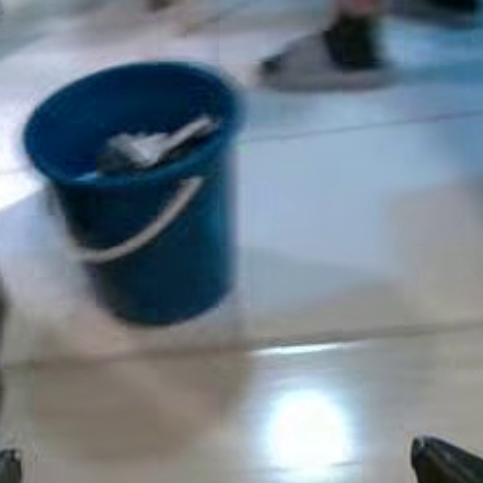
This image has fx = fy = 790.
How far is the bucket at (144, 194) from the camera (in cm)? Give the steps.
Real size ≈ 24.1 cm
Edges: (65, 234), (234, 150)
Apparent size = √((234 − 65)² + (234 − 150)²) = 189 px
Distance from the camera = focal length × real size ÷ apparent size = 790 × 24.1 ÷ 189 = 100.7 cm
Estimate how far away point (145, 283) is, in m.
1.063
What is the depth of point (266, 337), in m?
1.094
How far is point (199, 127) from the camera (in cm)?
108.6
